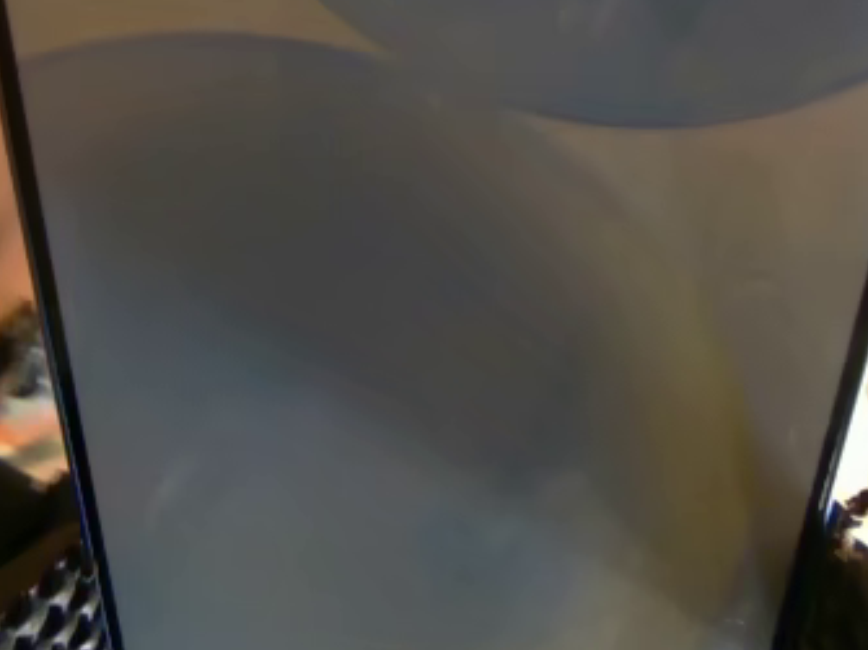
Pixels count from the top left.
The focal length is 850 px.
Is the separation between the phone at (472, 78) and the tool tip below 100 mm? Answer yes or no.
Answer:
yes
